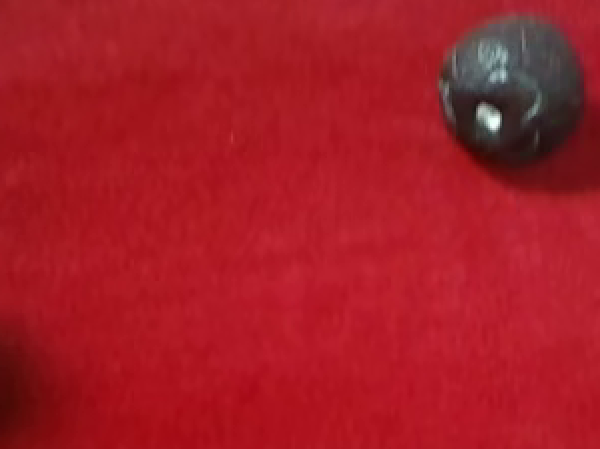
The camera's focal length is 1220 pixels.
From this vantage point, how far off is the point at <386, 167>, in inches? 19.9
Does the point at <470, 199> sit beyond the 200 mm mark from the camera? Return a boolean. true
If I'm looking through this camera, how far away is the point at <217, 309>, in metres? 0.467
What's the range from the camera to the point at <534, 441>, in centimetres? 41.9
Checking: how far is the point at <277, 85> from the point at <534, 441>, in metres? 0.205
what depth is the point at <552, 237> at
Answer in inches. 18.7
